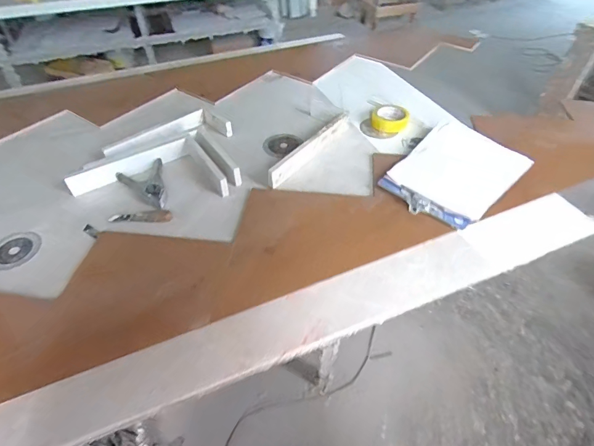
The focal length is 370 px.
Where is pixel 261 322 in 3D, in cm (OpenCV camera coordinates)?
(-6.0, 16.7, 62.0)

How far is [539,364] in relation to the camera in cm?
145.8

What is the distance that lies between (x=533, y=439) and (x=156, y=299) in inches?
55.07

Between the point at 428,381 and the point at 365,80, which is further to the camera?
the point at 428,381

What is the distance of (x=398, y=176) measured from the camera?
844 mm

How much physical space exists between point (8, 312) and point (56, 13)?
2366mm

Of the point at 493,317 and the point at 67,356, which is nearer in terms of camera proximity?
the point at 67,356

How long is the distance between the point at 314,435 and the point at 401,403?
34.3 centimetres

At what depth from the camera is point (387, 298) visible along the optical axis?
665 millimetres

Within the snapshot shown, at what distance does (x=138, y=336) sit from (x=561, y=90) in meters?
2.57

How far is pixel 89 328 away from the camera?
0.62 metres

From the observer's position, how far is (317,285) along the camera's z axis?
2.220 feet

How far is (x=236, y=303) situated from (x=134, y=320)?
0.17 m

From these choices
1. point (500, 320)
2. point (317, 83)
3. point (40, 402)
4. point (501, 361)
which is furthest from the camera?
point (500, 320)

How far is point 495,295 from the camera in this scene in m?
1.68

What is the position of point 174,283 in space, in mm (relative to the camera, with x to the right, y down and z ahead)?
(-221, 108, 665)

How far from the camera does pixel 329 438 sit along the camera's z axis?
1.27 metres

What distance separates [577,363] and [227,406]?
138.7cm

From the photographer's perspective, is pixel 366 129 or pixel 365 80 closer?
pixel 366 129

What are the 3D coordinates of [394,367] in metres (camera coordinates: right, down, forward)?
(0.386, 0.571, 1.458)

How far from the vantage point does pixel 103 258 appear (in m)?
0.68

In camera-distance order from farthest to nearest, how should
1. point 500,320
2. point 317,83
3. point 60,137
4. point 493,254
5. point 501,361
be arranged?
point 500,320, point 501,361, point 317,83, point 60,137, point 493,254

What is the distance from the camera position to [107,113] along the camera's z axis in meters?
1.14
